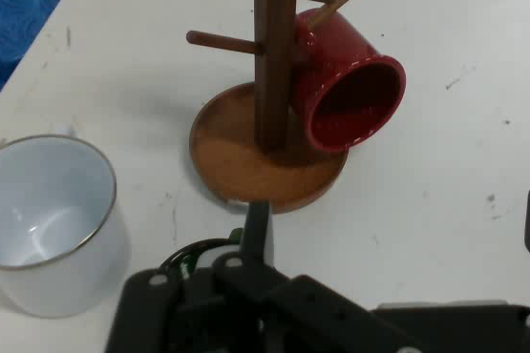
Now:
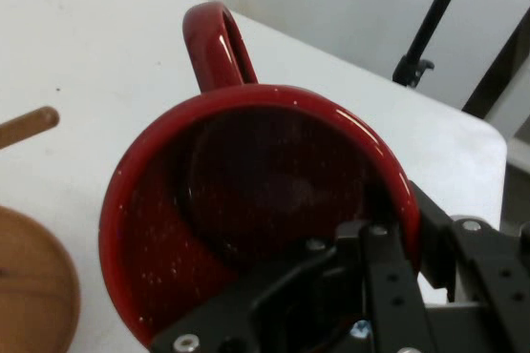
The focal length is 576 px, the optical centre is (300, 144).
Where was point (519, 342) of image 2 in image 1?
on the gripper
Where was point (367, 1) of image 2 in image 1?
out of view
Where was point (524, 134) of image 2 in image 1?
out of view
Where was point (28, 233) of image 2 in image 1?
hidden
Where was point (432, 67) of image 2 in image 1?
out of view
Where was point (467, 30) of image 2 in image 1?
out of view
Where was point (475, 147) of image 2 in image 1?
out of view
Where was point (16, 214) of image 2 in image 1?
hidden
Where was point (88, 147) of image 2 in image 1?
hidden
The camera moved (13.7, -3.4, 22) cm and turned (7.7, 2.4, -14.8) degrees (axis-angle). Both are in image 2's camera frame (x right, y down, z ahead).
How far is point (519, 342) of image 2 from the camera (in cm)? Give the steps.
Match in image 1: it moves with the camera, so can't triangulate
Depth: about 9.6 cm
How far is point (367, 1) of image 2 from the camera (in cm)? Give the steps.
Match in image 1: out of view, so can't triangulate
Depth: about 101.9 cm
